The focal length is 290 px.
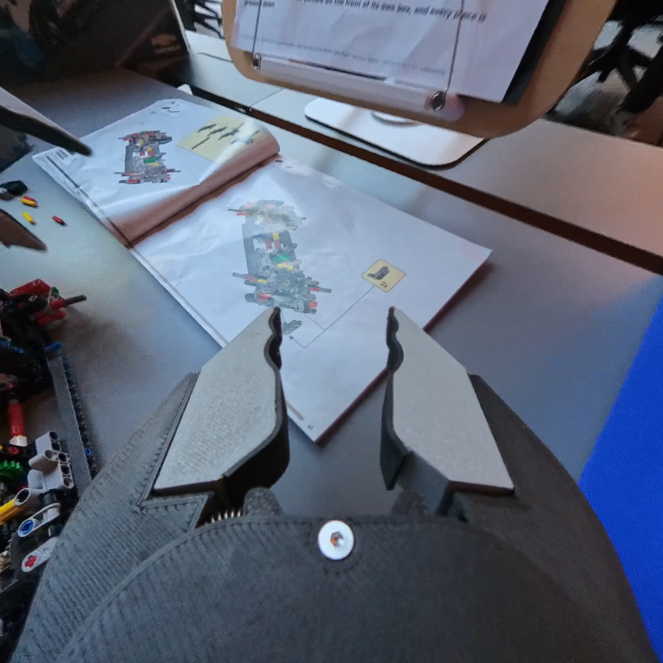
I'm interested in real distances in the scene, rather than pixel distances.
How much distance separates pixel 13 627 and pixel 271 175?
351 mm

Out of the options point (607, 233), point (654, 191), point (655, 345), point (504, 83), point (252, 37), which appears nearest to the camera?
point (655, 345)

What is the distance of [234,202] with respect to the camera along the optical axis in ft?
0.969

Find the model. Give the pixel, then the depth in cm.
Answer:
[18,385], 20.2 cm

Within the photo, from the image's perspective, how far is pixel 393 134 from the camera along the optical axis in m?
0.342

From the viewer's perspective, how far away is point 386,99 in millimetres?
247

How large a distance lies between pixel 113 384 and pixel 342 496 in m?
0.173

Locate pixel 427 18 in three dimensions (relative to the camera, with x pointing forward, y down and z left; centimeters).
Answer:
(22.2, -23.1, -7.1)

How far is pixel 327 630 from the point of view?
40 mm

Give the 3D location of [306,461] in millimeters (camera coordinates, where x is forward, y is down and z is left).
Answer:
(168, 75, 14)

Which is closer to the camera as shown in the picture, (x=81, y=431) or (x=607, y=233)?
(x=81, y=431)

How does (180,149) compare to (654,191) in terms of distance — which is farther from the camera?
(180,149)

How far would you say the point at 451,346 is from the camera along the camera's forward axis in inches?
7.79

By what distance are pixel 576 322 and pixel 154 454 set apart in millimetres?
249

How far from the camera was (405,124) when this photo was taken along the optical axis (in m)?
0.352

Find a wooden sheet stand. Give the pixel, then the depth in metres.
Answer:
(477, 112), 0.227 metres

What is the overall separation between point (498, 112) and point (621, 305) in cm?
16.6

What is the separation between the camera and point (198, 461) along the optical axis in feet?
0.216

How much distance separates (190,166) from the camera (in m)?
0.315
